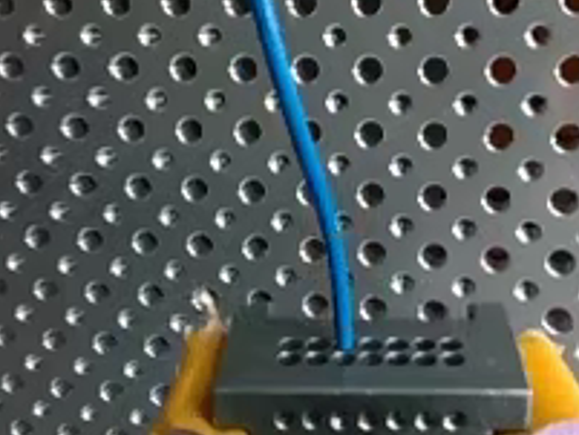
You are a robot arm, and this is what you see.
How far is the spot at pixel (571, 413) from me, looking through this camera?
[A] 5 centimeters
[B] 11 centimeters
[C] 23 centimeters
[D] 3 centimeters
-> B
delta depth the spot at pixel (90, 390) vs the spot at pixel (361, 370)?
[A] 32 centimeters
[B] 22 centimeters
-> B
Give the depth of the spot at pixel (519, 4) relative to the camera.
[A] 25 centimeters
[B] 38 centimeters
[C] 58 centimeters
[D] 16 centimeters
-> A
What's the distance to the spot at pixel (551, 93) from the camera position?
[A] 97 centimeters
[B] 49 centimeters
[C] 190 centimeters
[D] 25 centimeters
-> D
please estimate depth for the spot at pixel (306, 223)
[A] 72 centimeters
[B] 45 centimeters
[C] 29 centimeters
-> C
